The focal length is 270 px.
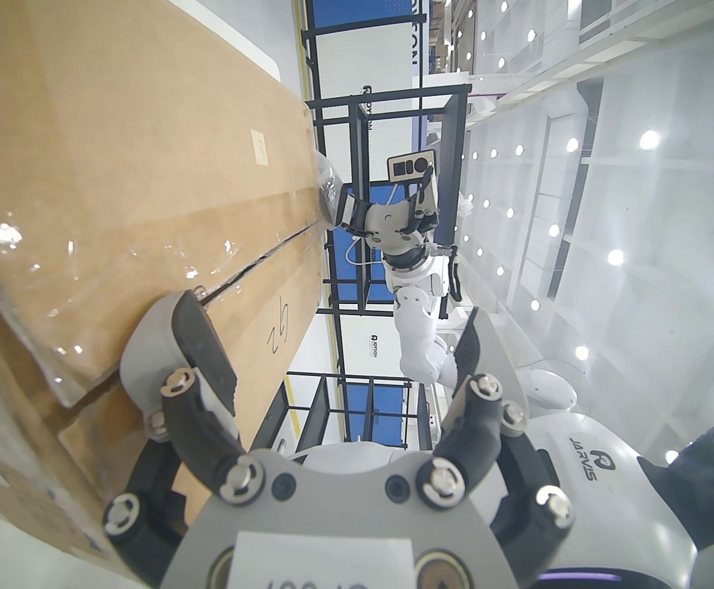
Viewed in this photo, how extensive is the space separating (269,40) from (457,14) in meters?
4.049

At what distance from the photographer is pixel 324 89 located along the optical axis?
2578 millimetres

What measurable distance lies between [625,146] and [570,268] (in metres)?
1.730

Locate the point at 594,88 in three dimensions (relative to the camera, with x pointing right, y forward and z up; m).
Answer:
(3.446, 3.226, 2.868)

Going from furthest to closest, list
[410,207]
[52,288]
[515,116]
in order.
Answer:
[515,116] > [410,207] > [52,288]

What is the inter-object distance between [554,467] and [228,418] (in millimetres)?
517

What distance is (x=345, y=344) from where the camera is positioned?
3.750 meters

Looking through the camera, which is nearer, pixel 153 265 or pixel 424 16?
pixel 153 265

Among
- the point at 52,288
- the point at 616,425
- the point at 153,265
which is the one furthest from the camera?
the point at 616,425

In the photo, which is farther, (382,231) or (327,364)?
(327,364)

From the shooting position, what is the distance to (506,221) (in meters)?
4.888

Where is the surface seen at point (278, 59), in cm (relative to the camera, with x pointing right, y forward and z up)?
(-48.5, 197.9, 186.3)

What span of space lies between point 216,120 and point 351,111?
0.899 metres

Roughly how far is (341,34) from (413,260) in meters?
3.141

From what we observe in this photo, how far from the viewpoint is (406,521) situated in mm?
51

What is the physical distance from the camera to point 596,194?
348.0 cm

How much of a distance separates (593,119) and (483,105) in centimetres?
152.3

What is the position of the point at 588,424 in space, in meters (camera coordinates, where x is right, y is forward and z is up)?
(0.433, 0.435, -0.218)

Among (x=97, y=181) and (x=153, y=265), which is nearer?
(x=97, y=181)

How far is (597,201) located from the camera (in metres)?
3.477

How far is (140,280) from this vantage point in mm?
89

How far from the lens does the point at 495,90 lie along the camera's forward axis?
12.376 ft

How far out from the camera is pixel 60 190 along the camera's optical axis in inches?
2.51
